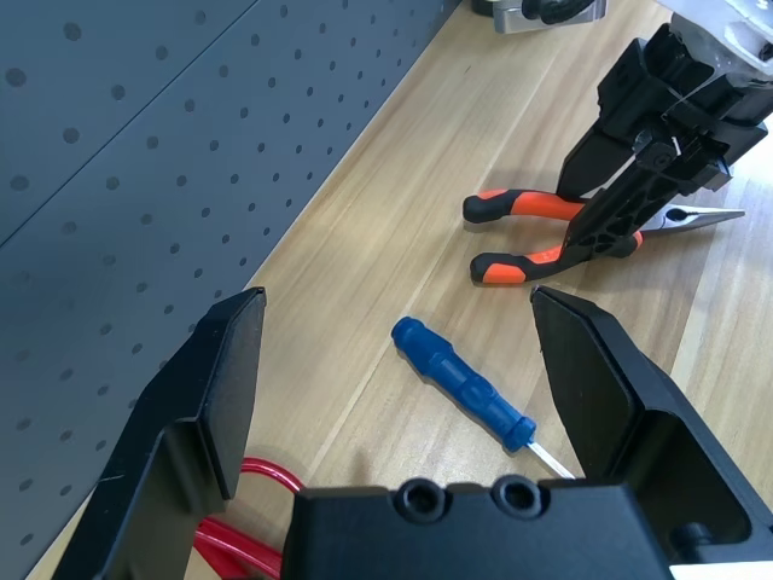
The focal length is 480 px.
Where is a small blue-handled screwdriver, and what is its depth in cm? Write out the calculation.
Position in the image: (430, 353)
Edge pixels: (472, 414), (495, 389)
Apparent size = √((495 - 472)² + (414 - 389)²) = 34 px
Real size ≈ 1.8 cm
Distance = focal length · real size / apparent size = 480 · 1.8 / 34 = 25.4 cm
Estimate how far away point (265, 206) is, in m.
0.287
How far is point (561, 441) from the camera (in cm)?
23.9
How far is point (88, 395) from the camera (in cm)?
22.2
